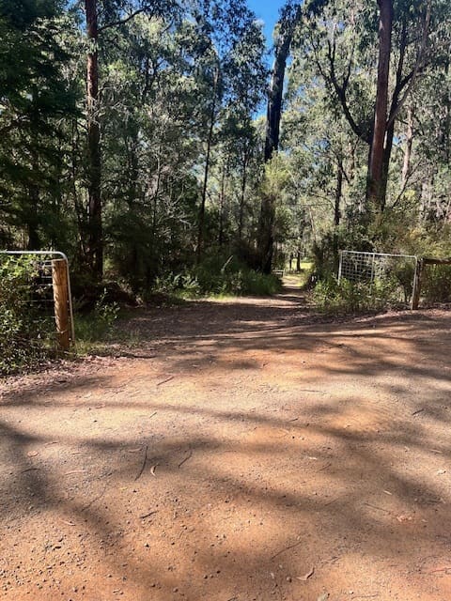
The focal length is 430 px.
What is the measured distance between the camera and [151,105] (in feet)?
49.8

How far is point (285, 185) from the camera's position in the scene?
1900 cm

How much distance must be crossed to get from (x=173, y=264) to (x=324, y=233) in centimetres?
789

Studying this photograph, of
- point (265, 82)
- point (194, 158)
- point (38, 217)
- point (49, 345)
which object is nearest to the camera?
point (49, 345)

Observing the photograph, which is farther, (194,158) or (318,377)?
(194,158)

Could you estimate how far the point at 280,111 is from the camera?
22328 mm

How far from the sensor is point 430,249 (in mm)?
9773

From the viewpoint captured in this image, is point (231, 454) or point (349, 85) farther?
point (349, 85)

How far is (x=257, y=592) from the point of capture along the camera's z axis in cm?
169

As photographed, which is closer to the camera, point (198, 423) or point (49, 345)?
point (198, 423)

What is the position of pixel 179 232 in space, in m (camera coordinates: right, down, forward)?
(-1.61, -2.41, 15.24)

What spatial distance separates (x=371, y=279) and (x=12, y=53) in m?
8.42

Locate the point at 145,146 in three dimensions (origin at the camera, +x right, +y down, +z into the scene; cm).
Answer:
(-256, -492, 1371)

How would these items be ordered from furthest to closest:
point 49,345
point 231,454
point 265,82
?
point 265,82
point 49,345
point 231,454

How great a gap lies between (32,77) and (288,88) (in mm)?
19180

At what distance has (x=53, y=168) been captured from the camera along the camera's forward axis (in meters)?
10.5

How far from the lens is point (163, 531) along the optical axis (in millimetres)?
2021

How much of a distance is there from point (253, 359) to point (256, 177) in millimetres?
22497

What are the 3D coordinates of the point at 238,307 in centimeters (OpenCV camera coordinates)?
(39, 22, 1324)

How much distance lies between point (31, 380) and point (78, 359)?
753 mm

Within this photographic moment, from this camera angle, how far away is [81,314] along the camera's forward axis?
9867 mm

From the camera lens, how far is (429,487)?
2344 mm

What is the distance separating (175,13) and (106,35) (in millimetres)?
2464
